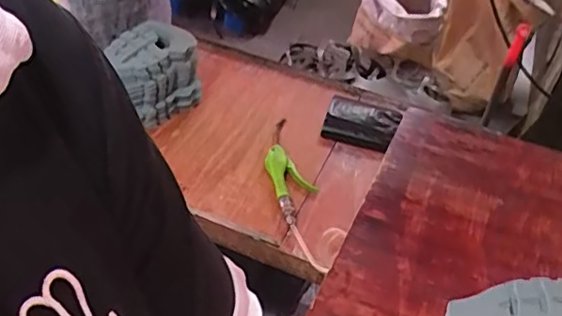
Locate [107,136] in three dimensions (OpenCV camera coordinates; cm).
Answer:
(-6.9, -0.8, 23.5)

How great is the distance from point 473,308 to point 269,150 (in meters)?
0.524

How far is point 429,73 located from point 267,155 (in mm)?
1337

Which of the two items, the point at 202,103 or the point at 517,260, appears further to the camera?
the point at 202,103

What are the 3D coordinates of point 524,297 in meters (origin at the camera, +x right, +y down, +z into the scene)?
(0.245, 0.140, 0.592)

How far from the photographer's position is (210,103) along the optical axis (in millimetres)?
1168

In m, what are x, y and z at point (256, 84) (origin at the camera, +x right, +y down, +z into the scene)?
(-0.051, -0.151, 1.202)

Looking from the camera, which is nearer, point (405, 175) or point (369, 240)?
point (369, 240)

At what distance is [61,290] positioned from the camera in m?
0.203

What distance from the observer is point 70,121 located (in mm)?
217

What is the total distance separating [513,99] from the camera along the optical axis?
2.246 m

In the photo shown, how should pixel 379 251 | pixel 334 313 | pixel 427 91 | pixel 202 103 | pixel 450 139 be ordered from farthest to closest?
pixel 427 91
pixel 202 103
pixel 450 139
pixel 379 251
pixel 334 313

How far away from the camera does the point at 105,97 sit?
23.8 cm

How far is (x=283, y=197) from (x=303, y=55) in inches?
51.57

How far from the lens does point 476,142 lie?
32.21 inches

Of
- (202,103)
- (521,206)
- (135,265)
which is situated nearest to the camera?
(135,265)

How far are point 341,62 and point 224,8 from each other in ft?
2.589

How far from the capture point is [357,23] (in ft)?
8.314

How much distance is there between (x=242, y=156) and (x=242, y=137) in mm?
45

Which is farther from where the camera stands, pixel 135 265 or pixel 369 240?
pixel 369 240

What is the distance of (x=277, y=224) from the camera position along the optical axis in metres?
0.948

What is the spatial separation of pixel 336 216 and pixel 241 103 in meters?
0.336

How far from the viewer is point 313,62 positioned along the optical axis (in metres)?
2.125
